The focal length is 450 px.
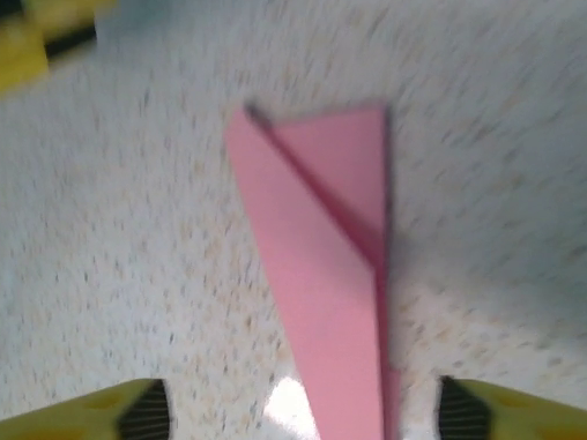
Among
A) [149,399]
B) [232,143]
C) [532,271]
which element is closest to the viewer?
[149,399]

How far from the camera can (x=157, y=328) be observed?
0.223 meters

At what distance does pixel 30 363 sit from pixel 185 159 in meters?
0.169

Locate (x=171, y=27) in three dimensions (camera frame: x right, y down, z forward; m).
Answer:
(-0.063, -0.099, 0.235)

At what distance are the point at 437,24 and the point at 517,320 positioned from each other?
107 mm

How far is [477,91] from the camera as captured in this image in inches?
6.10

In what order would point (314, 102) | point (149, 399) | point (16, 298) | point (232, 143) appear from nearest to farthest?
point (149, 399) → point (314, 102) → point (232, 143) → point (16, 298)

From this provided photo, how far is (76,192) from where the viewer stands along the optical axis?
265 millimetres

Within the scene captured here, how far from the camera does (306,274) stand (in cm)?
18.3

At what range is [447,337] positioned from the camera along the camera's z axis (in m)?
0.153

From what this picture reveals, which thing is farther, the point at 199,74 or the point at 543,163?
the point at 199,74

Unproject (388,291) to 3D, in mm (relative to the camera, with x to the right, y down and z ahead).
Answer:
(35, 26, 165)

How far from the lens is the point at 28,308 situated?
0.282 m

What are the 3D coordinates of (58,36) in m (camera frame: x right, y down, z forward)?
(-0.093, -0.072, 0.180)

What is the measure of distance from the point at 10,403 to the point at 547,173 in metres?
0.325

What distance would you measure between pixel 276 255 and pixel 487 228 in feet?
0.274

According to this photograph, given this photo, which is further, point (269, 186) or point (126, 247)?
point (126, 247)

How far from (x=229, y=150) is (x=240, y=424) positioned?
122 millimetres

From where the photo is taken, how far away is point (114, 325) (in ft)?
0.785

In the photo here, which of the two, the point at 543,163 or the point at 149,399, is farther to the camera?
the point at 543,163

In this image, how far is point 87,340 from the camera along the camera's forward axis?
0.820 ft

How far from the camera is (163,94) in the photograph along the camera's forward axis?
234 mm

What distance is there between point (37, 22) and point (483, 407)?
13.1cm
